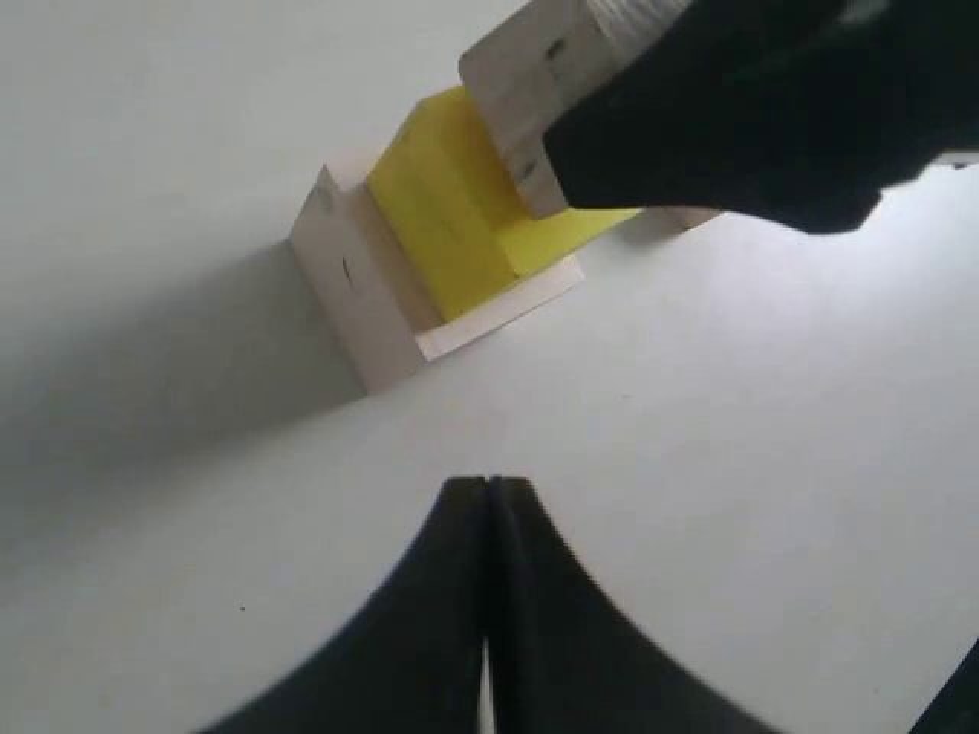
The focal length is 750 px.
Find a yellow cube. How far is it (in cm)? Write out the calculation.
Location: (439, 184)
Edge pixels: (441, 94), (540, 267)
Apparent size = √((540 - 441)² + (267 - 94)²) = 199 px
Real size ≈ 5.9 cm
Distance = focal length · real size / apparent size = 750 · 5.9 / 199 = 22.2 cm
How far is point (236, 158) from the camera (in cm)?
33.8
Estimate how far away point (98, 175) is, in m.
0.312
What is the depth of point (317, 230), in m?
0.302
